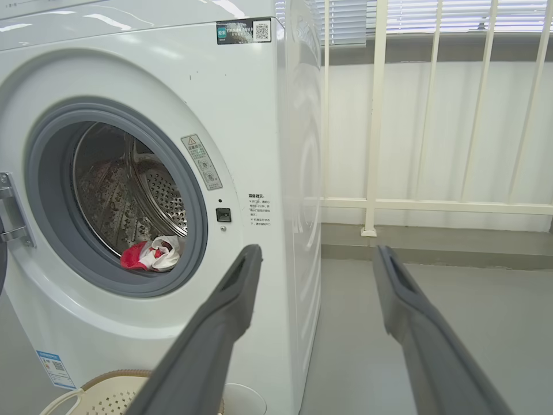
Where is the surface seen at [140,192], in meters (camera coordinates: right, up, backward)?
(-0.397, 0.044, -0.879)

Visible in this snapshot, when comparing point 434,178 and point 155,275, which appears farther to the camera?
point 434,178

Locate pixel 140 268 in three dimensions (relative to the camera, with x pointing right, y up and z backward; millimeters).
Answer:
(-262, -118, -569)

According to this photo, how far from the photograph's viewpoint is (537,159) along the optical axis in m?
1.116

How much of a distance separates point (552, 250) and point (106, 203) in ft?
5.260

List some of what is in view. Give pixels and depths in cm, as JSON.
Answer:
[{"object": "white railing", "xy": [458, 206], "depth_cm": 116.8}]

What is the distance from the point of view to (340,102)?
1.244 meters

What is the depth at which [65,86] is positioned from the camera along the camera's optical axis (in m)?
0.437

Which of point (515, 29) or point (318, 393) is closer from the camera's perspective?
point (318, 393)

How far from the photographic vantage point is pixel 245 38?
340 millimetres

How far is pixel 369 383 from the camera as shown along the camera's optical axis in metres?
0.627

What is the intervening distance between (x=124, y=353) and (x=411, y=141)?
4.085 feet

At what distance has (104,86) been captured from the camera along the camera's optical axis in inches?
16.55

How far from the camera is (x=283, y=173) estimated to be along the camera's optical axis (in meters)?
0.385

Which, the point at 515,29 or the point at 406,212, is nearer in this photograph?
the point at 515,29

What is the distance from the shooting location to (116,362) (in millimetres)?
574

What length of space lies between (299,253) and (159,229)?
555 millimetres

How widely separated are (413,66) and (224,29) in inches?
42.45
